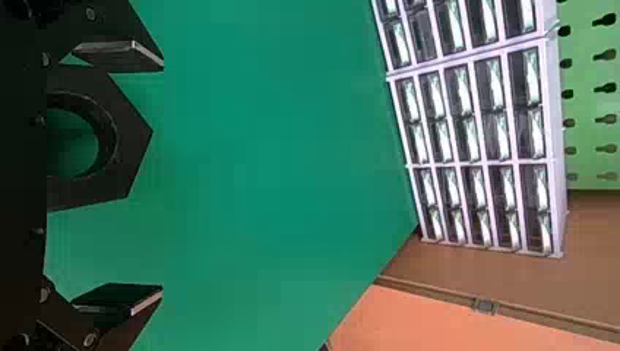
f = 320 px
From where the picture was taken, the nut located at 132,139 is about 8.4 in away.
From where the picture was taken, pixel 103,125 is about 8.4 in away.
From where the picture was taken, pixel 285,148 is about 14.6 in away.
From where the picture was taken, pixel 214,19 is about 12.1 in away.
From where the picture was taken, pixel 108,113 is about 8.0 in away.
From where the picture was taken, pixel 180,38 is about 11.1 in away.
